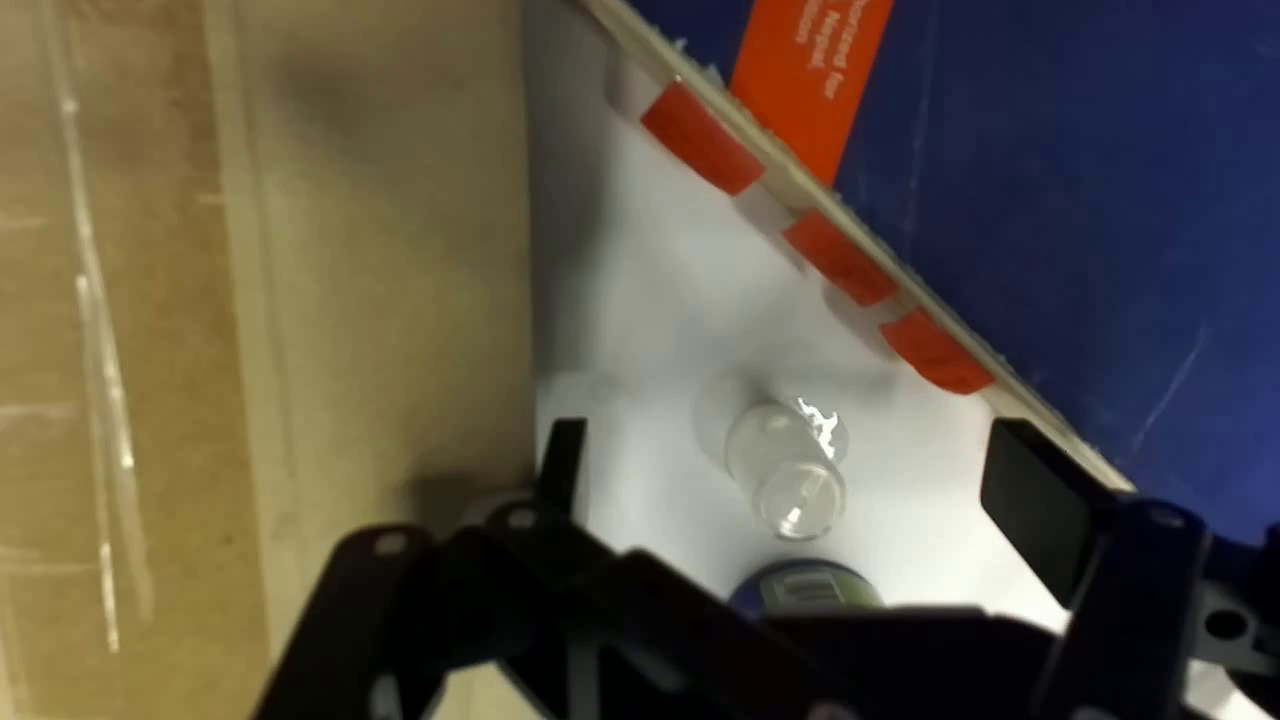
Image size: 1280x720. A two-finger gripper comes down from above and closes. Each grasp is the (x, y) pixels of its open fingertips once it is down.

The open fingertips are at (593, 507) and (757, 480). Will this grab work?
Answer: No

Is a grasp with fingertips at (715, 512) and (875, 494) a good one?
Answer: Yes

